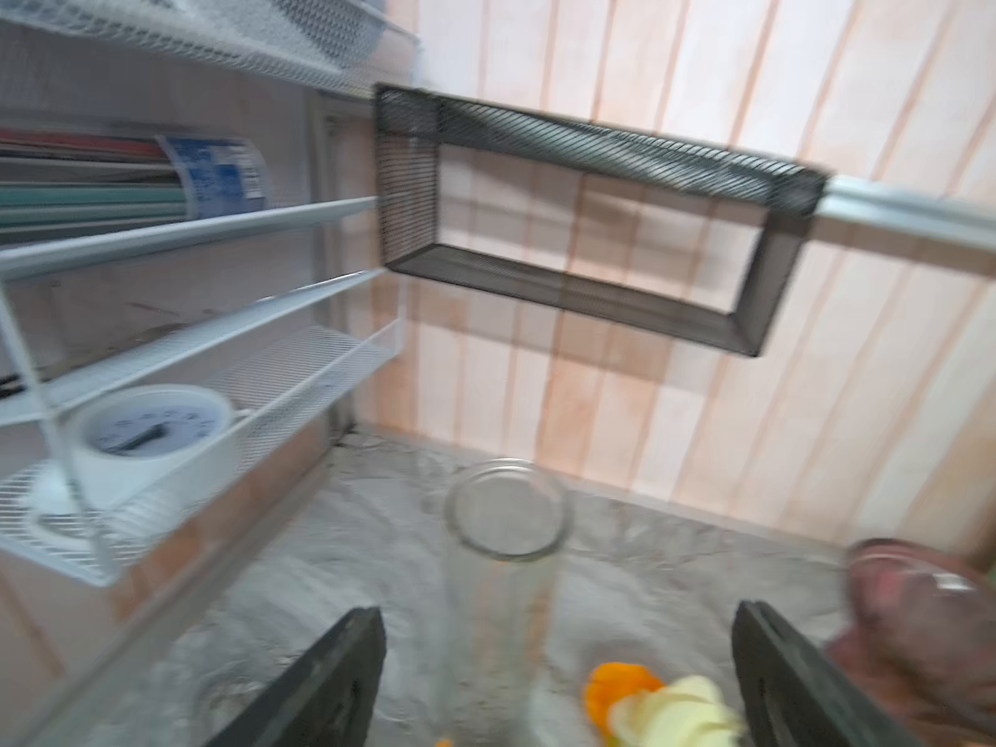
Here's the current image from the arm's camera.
gripper to the orange bloom at pixel <612, 688> move?? left right up down fwd back
Answer in mm. Answer in JSON. Count right and down and forward as positive. -> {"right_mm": 40, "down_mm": 240, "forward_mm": 117}
